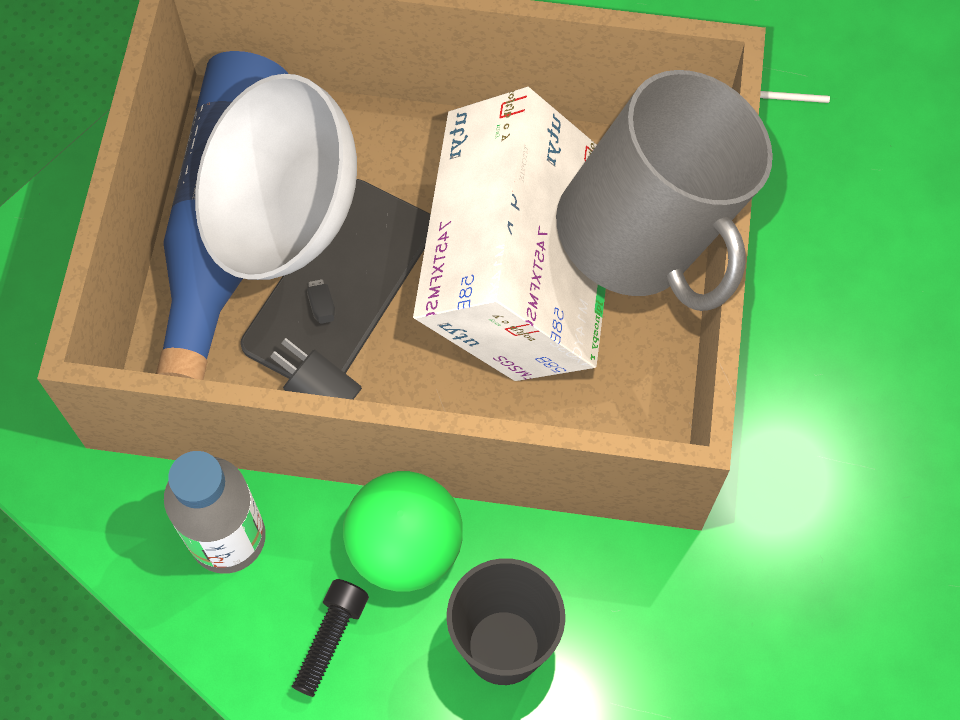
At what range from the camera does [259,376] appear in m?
1.016

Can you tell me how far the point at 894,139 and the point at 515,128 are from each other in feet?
0.999

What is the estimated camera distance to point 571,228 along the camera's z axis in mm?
939

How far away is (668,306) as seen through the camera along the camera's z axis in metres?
1.036

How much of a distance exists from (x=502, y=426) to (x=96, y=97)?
1.123 metres

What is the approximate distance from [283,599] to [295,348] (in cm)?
15.8

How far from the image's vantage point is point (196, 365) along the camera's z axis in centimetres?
97.6

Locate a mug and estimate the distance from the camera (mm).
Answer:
(649, 214), 879 mm

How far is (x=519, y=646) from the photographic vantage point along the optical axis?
3.104 ft

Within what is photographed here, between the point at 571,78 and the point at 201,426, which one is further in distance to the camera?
the point at 571,78

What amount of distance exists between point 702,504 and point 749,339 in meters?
0.149

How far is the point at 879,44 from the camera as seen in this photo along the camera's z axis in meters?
1.121

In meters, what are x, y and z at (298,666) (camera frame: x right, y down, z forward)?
(-0.111, 0.188, 0.945)

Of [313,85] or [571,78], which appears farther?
[571,78]

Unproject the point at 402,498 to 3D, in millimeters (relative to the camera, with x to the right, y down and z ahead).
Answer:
(-46, 82, 912)

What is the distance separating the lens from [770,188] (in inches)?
42.31

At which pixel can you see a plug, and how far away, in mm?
(316,375), 975 mm

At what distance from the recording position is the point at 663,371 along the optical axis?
101.8 centimetres

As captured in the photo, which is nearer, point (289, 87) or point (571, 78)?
point (289, 87)
